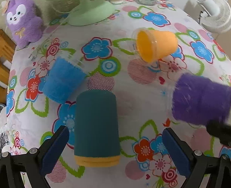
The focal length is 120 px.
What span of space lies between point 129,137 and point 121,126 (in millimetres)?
23

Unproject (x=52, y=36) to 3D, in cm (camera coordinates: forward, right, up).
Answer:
(30.9, -21.3, 19.3)

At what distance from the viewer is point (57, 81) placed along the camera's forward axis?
0.171 metres

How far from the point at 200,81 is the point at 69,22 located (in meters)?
0.400

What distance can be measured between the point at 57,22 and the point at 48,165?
18.35 inches

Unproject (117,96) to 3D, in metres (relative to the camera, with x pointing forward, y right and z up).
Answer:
(0.211, 0.003, -0.005)

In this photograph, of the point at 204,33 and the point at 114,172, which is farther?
the point at 204,33

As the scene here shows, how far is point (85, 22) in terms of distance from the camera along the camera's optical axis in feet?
0.993

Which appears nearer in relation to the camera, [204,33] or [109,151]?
[109,151]

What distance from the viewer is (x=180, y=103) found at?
4.60 inches

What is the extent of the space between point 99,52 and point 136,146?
0.213 m

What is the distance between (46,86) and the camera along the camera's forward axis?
174mm

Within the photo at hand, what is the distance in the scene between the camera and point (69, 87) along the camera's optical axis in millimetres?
186

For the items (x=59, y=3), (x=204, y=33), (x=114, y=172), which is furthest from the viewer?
(x=59, y=3)

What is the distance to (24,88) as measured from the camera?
243mm

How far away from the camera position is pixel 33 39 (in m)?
0.303

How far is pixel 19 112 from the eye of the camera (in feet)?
0.714

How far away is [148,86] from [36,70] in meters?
0.292

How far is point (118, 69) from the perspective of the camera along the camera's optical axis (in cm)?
23.2

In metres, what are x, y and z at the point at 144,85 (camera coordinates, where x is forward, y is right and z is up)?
(0.214, 0.055, 0.017)

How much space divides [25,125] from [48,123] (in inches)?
3.05

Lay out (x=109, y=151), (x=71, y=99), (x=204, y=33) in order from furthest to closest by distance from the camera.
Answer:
(x=204, y=33)
(x=71, y=99)
(x=109, y=151)

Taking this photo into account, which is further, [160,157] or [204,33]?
[204,33]
